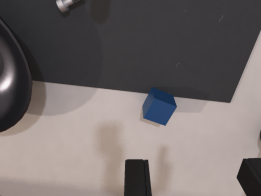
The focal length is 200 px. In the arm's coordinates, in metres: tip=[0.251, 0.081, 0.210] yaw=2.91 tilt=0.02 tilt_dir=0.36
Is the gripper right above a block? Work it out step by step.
Block: at (158, 106)
Going straight down, the gripper lands at: (158, 61)
Gap right in the image ~ 0.000 m
Gap up in the image ~ -0.051 m
Image right, in the arm's axes = (cos(yaw), sin(yaw)) = (cos(2.91), sin(2.91)) = (-0.973, 0.230)
Image up, in the arm's axes = (-sin(yaw), cos(yaw)) = (-0.230, -0.973)
Move = gap right * image right + gap up * image up = 0.000 * (-0.973, 0.230) + (-0.051) * (-0.230, -0.973) = (0.012, 0.050) m
Target = tip + move = (0.251, 0.081) + (0.012, 0.050) = (0.263, 0.131) m
Length of the move = sqrt(0.012**2 + 0.050**2) = 0.051 m
Lined up (within 0.02 m)? 0.051 >= 0.02, so no
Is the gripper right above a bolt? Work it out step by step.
Bolt: at (65, 4)
Going straight down, the gripper lands at: (158, 61)
Gap right in the image ~ -0.115 m
Gap up in the image ~ 0.073 m
Image right, in the arm's axes = (cos(yaw), sin(yaw)) = (cos(2.91), sin(2.91)) = (-0.973, 0.230)
Image up, in the arm's axes = (-sin(yaw), cos(yaw)) = (-0.230, -0.973)
Move = gap right * image right + gap up * image up = -0.115 * (-0.973, 0.230) + 0.073 * (-0.230, -0.973) = (0.095, -0.097) m
Target = tip + move = (0.251, 0.081) + (0.095, -0.097) = (0.346, -0.016) m
Length of the move = sqrt(0.095**2 + (-0.097)**2) = 0.136 m
Lined up (within 0.02 m)? 0.136 >= 0.02, so no
